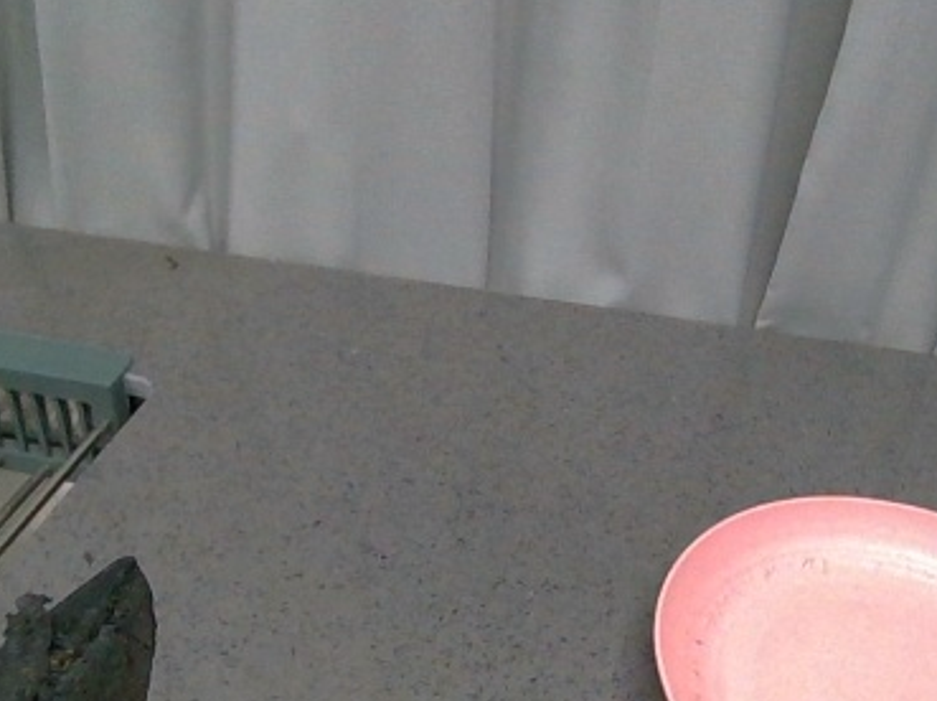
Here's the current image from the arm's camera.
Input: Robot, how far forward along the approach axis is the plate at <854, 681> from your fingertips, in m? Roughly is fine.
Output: about 0.25m
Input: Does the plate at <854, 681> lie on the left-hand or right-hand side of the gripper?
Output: right
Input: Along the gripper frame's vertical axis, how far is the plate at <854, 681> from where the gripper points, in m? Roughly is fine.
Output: down 0.27m
